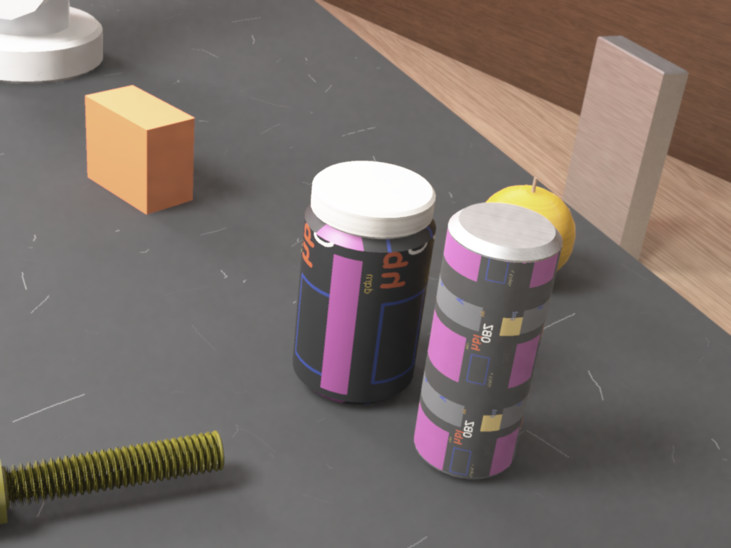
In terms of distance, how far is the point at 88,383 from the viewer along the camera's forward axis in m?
0.565

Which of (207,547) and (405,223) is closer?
(207,547)

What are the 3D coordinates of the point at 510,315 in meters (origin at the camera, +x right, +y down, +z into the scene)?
(0.066, 0.019, 0.476)

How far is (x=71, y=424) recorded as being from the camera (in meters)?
0.535

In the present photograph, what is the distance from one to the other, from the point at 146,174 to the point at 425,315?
220mm

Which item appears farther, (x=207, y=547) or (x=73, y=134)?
(x=73, y=134)

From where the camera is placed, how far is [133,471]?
0.483 m

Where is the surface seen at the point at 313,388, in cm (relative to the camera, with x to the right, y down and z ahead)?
(-2.8, 6.2, 57.0)

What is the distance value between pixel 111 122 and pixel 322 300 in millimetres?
275

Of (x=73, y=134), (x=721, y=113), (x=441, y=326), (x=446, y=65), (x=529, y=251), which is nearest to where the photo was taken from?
(x=529, y=251)

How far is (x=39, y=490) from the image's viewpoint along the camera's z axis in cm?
46.8

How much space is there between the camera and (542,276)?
47.2cm

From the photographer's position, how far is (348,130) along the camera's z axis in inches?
35.83

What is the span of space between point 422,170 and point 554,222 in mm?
199

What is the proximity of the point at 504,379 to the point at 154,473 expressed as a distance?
0.169 metres

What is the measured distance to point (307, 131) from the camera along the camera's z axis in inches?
35.34

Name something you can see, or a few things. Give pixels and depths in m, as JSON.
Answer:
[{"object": "can", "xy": [485, 337], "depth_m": 0.482}, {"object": "bolt", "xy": [111, 469], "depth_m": 0.480}]

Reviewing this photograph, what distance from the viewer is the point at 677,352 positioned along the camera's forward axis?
2.146 feet
